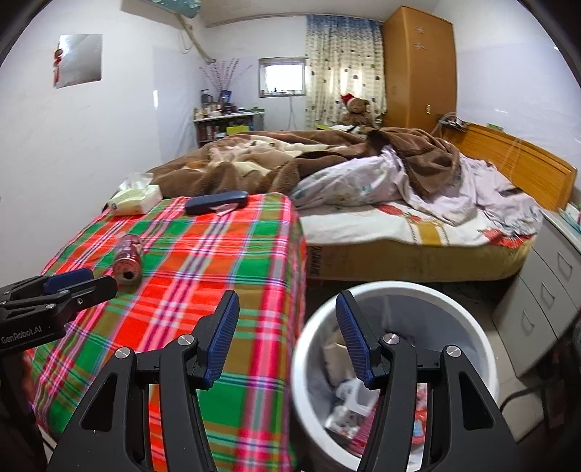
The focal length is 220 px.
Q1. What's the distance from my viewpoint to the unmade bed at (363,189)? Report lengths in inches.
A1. around 27.0in

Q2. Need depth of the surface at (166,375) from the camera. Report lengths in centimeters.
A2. around 5.6cm

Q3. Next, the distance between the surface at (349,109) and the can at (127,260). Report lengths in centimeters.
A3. around 262.9cm

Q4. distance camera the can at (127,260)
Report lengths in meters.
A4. around 0.262m

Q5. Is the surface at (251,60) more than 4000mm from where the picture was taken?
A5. no

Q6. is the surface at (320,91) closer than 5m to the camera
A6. yes

